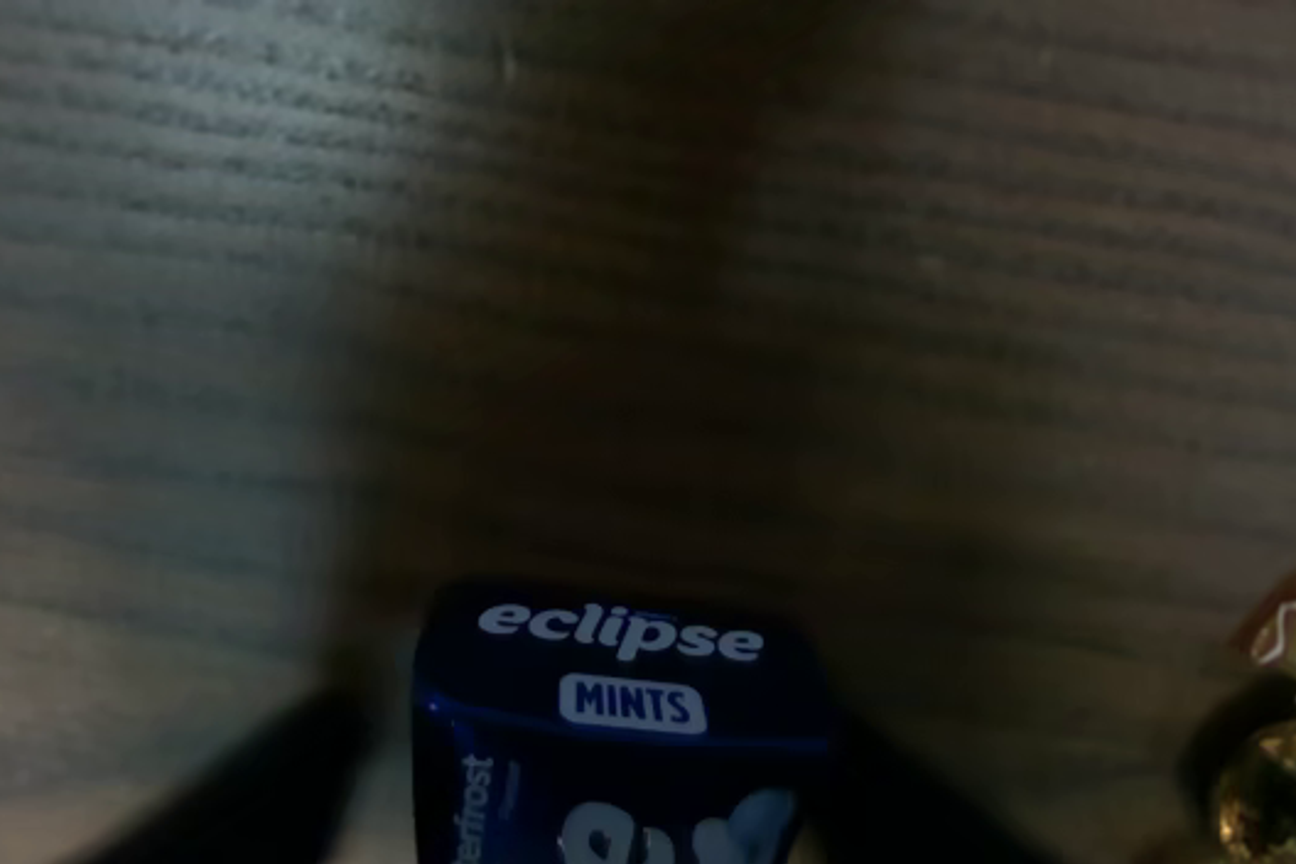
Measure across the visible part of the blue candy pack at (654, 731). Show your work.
Actual size ≈ 3.8 cm
Edges: (413, 731), (830, 731)
Size in the image = 830 − 413 = 417 px
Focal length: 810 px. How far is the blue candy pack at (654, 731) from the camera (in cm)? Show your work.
Depth = focal length × actual size ÷ size in the image = 810 × 3.8 ÷ 417 = 7.4 cm
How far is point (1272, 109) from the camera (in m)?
0.073
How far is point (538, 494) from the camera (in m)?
0.086
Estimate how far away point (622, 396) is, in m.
0.083
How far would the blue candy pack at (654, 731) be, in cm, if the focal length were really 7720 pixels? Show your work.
Depth = focal length × actual size ÷ size in the image = 7720 × 3.8 ÷ 417 = 70.4 cm
